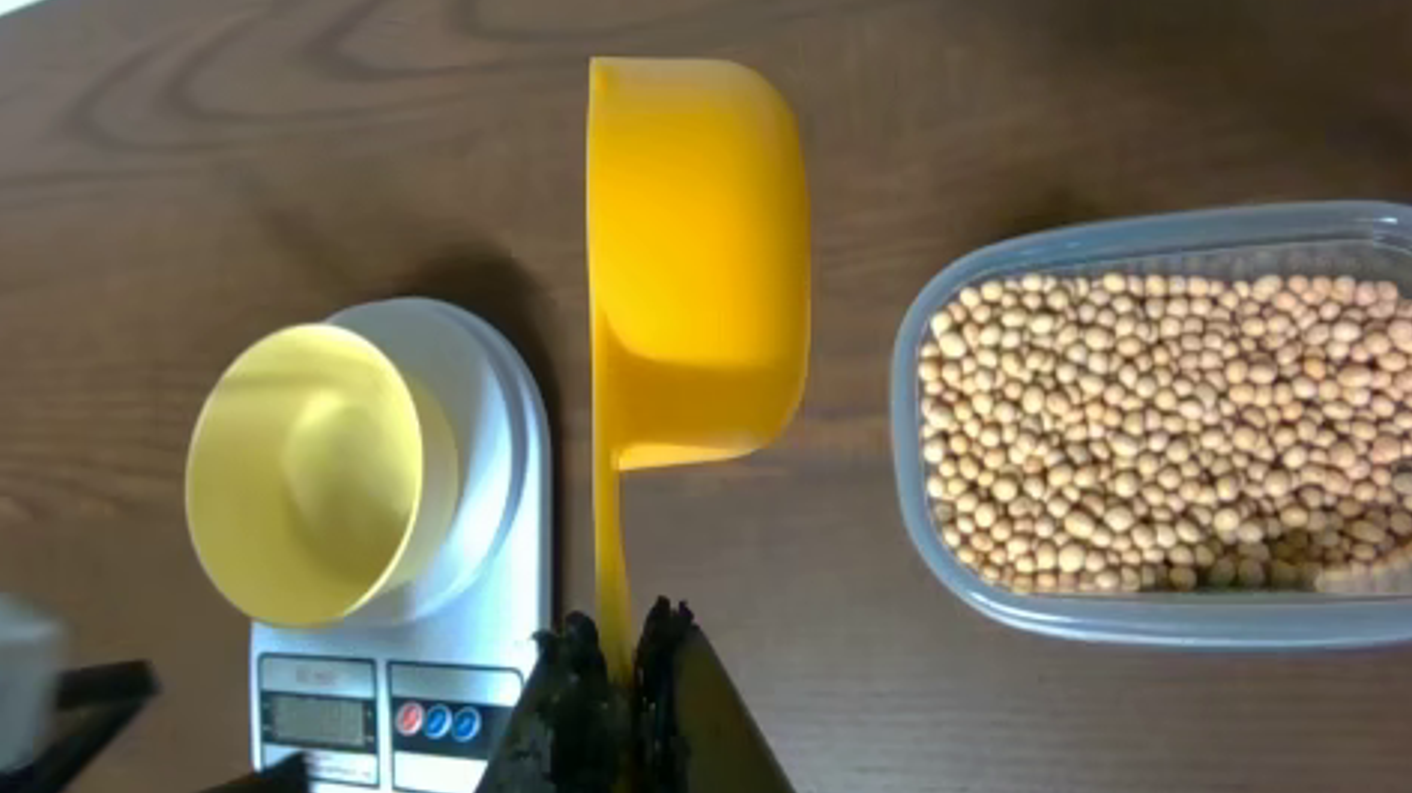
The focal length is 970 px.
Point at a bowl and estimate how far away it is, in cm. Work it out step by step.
Position in the image: (1356, 240)
Edges: (1228, 210), (1228, 644)
Apparent span = 644 − 210 = 434 px
Actual span ≈ 12.1 cm
Depth = focal length × actual span / apparent span = 970 × 12.1 / 434 = 27.0 cm
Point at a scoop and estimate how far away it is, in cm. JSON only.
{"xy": [698, 184], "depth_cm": 10.8}
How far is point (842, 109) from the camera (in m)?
0.404
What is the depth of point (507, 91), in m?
0.477
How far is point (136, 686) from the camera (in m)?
0.383
